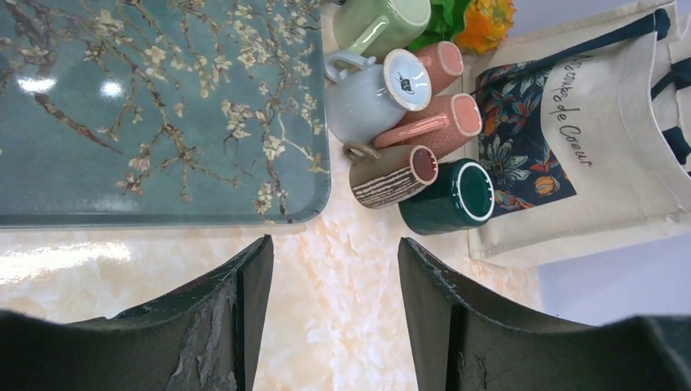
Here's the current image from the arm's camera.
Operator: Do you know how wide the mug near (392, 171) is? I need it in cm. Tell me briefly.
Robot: Measured across, the mug near (392, 171) comes to 6.3 cm.
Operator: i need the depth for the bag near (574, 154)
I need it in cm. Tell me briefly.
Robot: The camera is separated from the bag near (574, 154) by 38.6 cm.
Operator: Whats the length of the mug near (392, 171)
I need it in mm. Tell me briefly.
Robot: The actual length of the mug near (392, 171) is close to 98 mm.
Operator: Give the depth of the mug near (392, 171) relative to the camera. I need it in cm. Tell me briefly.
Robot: The camera is separated from the mug near (392, 171) by 36.1 cm.
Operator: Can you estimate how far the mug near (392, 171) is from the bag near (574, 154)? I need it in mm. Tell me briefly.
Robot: The bag near (574, 154) and the mug near (392, 171) are 208 mm apart.
